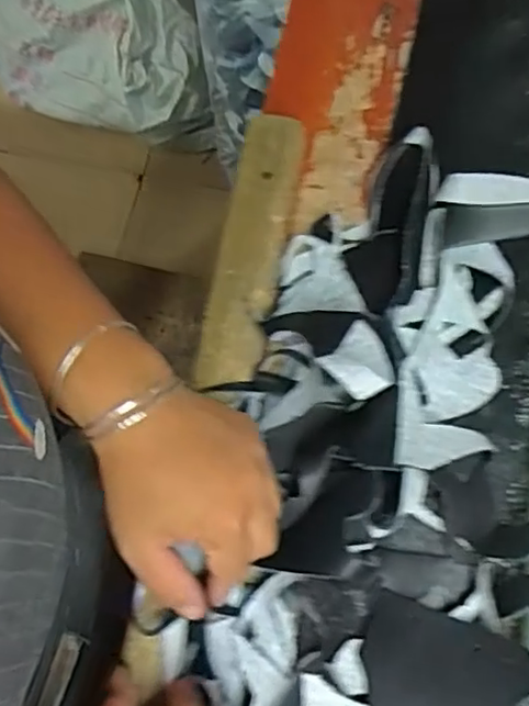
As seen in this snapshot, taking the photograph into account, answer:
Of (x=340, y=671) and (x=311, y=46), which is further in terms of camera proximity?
(x=311, y=46)

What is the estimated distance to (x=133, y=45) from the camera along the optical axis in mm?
1364

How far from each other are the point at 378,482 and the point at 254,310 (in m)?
0.136

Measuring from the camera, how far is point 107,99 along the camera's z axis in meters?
1.428

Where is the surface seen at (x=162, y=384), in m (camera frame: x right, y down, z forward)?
(-0.053, 0.016, 0.375)

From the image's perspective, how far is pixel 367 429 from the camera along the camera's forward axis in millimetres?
446

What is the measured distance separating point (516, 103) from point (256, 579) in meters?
0.432

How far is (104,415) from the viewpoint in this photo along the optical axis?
35.9 cm

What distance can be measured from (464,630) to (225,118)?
876mm

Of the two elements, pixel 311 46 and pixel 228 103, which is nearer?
pixel 311 46

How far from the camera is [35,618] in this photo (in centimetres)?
30.7

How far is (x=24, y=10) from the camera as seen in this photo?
1369 mm

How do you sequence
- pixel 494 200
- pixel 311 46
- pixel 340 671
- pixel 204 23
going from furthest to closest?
pixel 204 23, pixel 311 46, pixel 494 200, pixel 340 671

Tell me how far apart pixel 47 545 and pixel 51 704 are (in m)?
0.205

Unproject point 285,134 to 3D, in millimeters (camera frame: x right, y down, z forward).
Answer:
(16, -158, 488)

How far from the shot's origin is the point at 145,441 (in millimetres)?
357

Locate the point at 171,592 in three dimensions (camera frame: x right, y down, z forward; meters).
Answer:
(-0.048, 0.125, 0.377)

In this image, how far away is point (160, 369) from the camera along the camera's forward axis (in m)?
0.379

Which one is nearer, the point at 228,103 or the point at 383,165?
the point at 383,165

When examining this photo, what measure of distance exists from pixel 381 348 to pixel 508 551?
0.506 feet

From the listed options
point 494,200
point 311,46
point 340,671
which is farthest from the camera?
point 311,46

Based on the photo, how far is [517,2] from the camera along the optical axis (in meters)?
0.585

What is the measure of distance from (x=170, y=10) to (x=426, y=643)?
131.4 cm
